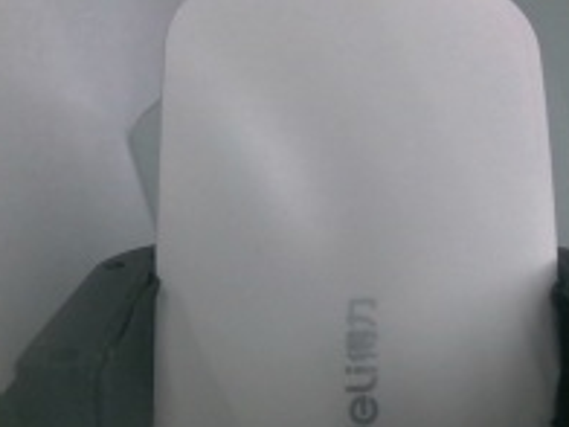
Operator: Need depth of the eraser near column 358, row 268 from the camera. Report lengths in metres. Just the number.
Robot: 0.078
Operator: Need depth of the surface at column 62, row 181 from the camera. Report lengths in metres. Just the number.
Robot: 0.157
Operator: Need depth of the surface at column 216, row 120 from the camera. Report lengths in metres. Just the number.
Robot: 0.084
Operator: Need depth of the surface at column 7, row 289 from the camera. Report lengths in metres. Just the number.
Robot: 0.136
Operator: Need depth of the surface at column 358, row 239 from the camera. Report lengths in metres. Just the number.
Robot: 0.079
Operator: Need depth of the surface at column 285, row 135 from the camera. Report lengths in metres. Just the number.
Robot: 0.084
